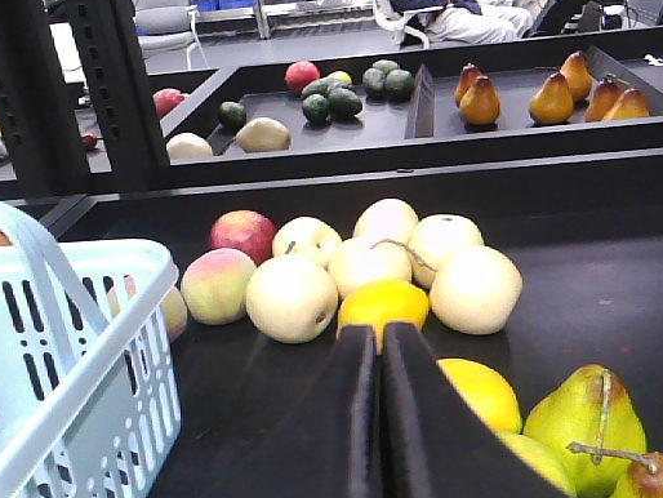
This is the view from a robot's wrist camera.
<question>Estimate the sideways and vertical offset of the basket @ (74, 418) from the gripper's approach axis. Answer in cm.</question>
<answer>It's 16.0 cm left and 15.7 cm down in the gripper's frame.</answer>
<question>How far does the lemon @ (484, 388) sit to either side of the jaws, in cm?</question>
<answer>7.8 cm right, roughly.</answer>
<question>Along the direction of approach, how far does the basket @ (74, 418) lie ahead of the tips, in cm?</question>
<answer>18.3 cm.</answer>
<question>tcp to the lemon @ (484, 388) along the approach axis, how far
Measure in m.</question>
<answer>Still 0.263 m.</answer>
